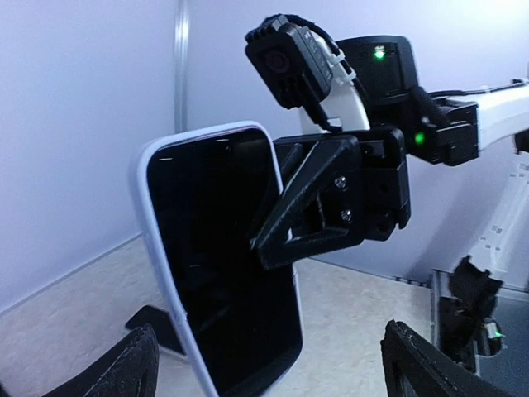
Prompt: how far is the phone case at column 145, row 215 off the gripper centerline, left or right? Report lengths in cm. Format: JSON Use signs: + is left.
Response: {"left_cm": 4.2}

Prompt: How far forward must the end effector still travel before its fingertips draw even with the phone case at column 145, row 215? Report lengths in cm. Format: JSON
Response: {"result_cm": 2.0}

